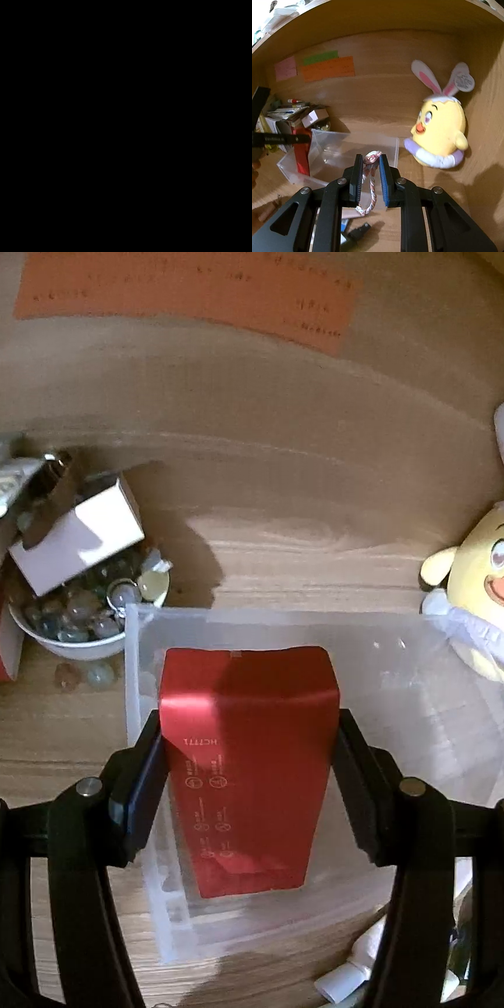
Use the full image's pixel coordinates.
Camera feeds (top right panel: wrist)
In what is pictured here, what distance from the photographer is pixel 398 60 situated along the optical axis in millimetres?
301

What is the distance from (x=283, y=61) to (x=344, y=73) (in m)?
0.307

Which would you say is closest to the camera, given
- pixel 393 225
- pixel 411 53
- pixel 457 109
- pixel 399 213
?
pixel 393 225

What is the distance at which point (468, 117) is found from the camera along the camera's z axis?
24.6 centimetres

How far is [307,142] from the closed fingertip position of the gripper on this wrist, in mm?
170

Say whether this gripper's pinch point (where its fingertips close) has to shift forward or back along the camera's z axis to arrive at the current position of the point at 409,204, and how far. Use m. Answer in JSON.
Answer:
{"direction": "back", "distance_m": 0.076}

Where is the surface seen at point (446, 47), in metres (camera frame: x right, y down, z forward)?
(0.203, -0.225, 0.249)

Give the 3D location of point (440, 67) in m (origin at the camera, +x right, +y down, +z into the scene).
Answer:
(0.185, -0.171, 0.284)

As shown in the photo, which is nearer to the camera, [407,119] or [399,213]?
[399,213]

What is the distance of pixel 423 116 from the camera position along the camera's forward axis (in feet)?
0.889

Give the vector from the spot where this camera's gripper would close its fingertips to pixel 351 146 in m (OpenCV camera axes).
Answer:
(-0.065, 0.018, 0.200)

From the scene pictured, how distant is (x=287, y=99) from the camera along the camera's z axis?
1.359 ft

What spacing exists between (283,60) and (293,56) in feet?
0.212

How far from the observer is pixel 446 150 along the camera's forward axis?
0.727 ft

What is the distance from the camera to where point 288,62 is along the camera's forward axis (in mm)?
332

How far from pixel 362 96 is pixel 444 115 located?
0.253 meters

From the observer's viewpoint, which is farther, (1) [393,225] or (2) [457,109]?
(2) [457,109]

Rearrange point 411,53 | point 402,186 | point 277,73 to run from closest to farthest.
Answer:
1. point 402,186
2. point 411,53
3. point 277,73

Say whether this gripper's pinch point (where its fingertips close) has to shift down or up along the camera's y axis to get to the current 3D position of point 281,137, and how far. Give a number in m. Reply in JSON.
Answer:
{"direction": "up", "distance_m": 0.022}

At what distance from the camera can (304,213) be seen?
39mm

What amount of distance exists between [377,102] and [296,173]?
30.3cm

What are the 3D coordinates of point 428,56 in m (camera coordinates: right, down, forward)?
(0.146, -0.197, 0.278)

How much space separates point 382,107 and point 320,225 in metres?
0.365

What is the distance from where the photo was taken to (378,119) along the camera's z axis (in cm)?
40.4

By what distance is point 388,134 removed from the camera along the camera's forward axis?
0.425 metres

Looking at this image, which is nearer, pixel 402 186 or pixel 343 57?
pixel 402 186

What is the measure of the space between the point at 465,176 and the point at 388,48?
1.313 ft
